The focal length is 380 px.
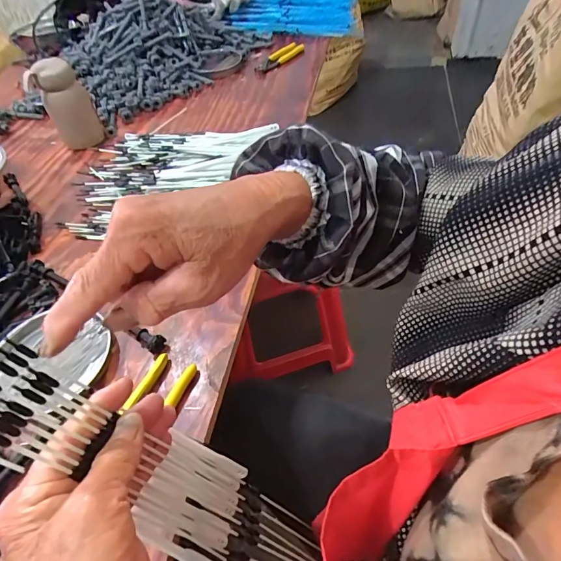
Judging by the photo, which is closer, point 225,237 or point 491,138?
point 225,237

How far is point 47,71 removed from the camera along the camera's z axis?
631 mm

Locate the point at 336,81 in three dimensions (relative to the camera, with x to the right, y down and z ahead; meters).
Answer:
(0.302, -1.068, 2.052)

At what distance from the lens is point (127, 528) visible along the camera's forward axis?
19.2 cm

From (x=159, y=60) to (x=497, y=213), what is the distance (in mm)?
880

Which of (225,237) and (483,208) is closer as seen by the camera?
(225,237)

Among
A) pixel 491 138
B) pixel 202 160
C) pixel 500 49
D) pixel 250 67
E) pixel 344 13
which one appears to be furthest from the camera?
pixel 500 49

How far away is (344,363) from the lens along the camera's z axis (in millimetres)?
1159

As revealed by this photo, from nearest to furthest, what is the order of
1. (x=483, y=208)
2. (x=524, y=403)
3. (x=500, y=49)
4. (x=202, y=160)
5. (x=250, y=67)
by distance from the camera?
(x=524, y=403) → (x=483, y=208) → (x=202, y=160) → (x=250, y=67) → (x=500, y=49)

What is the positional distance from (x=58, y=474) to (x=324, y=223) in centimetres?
21.7

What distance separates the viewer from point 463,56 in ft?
6.792

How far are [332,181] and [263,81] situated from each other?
2.348ft

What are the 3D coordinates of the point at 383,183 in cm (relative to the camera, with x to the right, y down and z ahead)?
(7.8, -7.4, 28.9)

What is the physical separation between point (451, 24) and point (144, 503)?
2.792 metres

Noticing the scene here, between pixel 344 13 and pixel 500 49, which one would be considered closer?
pixel 344 13

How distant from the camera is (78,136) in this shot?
2.447ft

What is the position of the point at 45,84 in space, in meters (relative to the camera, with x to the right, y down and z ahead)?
(-0.399, -0.332, 0.647)

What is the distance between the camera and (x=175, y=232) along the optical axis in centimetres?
19.5

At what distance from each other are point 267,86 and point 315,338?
642 mm

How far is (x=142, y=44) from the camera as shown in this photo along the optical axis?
0.850 m

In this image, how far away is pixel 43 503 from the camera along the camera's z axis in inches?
7.78

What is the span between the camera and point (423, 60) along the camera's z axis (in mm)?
2381

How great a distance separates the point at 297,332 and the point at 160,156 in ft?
1.968
